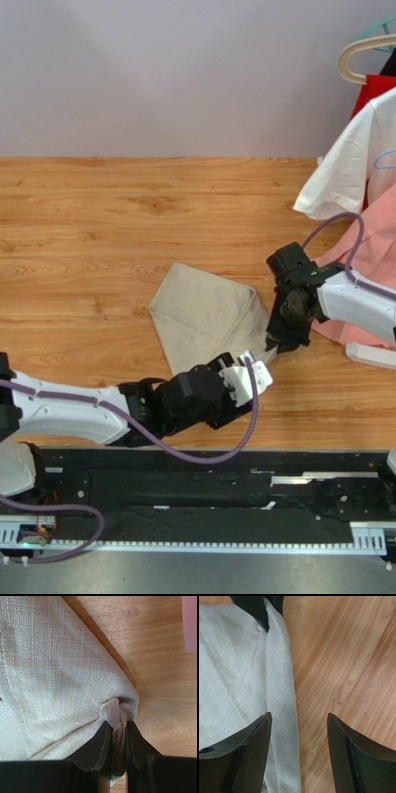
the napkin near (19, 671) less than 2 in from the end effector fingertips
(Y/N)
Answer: N.
